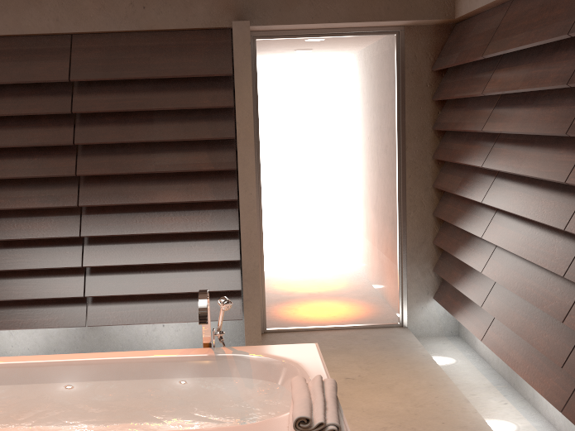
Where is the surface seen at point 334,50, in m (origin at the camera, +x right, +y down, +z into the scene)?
(0.30, -1.07, 4.78)

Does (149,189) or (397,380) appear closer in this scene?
(397,380)

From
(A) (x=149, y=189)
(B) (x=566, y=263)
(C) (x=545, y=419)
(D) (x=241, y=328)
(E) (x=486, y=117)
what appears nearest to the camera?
(B) (x=566, y=263)

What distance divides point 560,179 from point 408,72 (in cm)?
200

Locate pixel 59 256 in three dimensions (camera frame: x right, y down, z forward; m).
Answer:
(-1.41, 0.26, 4.50)

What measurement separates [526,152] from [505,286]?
667mm

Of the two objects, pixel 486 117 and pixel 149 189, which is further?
pixel 149 189

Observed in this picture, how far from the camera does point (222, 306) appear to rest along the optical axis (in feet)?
9.79

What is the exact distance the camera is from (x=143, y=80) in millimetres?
4456

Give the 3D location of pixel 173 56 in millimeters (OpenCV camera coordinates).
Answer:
(-693, -963, 4422)

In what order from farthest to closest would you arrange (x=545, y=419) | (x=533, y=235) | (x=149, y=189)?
(x=149, y=189) > (x=545, y=419) > (x=533, y=235)

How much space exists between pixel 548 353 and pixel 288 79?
2.45 m

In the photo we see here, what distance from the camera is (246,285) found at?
14.4 feet

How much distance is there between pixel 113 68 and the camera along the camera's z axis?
437 cm

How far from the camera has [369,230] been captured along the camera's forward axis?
16.2ft

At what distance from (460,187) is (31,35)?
109 inches

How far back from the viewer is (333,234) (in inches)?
194

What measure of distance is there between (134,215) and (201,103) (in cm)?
81

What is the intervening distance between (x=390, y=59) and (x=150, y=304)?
2.21m

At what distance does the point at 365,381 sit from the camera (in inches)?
158

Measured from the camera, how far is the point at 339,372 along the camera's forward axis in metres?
4.17

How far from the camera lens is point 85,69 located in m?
4.36

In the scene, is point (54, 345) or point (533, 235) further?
point (54, 345)
